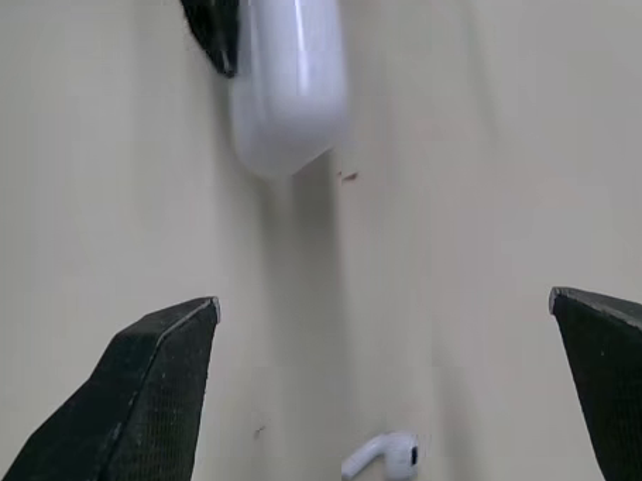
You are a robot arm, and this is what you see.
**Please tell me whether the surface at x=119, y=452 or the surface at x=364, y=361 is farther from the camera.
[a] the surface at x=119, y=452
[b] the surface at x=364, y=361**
[b]

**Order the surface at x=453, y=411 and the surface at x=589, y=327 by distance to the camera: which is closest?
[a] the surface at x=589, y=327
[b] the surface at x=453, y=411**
[a]

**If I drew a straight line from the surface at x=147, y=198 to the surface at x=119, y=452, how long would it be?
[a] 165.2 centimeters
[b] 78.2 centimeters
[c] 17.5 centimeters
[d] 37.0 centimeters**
[c]

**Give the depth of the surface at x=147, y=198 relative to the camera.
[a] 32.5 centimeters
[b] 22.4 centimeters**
[b]

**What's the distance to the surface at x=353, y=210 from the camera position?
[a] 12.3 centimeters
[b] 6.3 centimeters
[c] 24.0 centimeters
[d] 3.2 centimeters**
[c]

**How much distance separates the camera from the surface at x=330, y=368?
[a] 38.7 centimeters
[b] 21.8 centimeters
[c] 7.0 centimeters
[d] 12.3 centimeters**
[b]

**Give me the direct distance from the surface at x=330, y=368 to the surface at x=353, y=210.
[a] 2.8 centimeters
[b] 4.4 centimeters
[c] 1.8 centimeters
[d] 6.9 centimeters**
[d]

